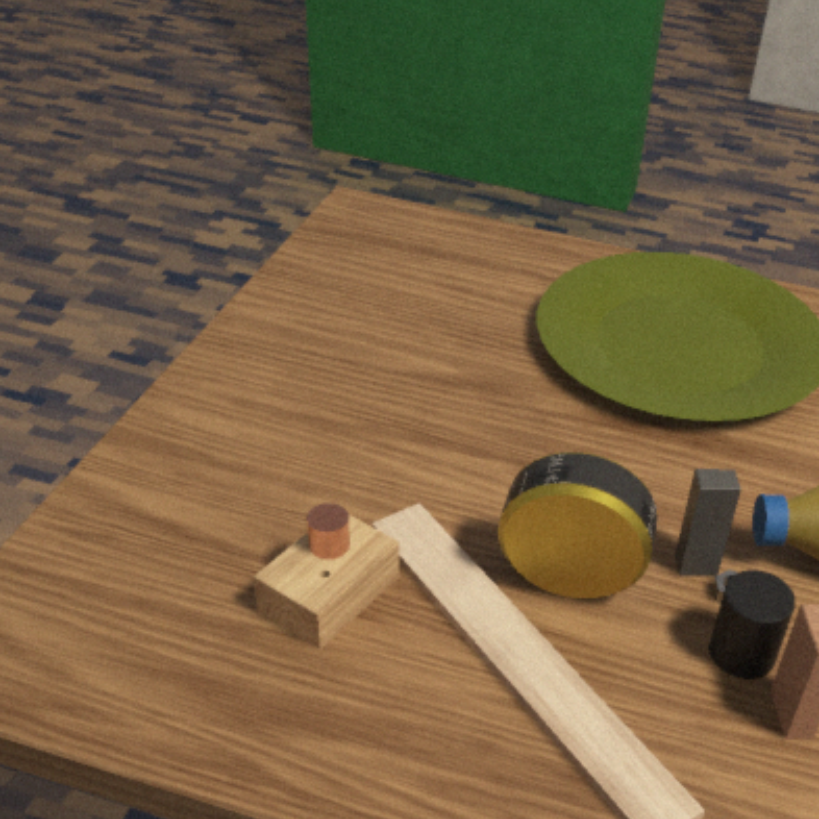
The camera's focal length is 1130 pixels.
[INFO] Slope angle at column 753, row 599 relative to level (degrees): 0°
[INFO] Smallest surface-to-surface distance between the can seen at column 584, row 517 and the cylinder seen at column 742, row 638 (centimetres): 4.3 cm
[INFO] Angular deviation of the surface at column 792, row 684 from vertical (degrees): 0°
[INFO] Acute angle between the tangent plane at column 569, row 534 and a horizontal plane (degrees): 90°
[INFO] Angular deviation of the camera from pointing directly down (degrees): 52°
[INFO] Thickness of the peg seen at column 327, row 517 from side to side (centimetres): 2.3 cm
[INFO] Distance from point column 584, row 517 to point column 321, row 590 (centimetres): 14.4 cm
